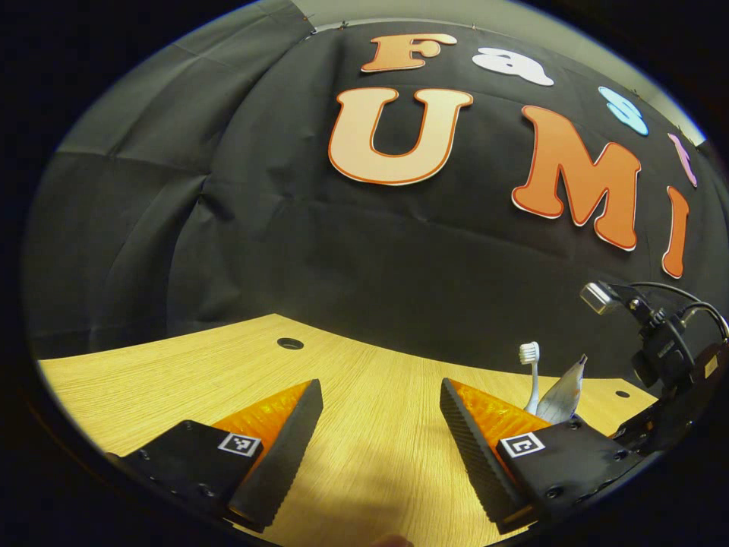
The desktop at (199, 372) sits two hundred seventy-eight millimetres from the camera.
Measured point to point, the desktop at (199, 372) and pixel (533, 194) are seven hundred twenty-six millimetres apart.
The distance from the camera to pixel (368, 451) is two hundred seven millimetres.
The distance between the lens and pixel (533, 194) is four hundred five millimetres.
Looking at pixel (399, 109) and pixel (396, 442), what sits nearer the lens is pixel (396, 442).
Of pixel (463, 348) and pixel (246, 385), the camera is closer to pixel (246, 385).
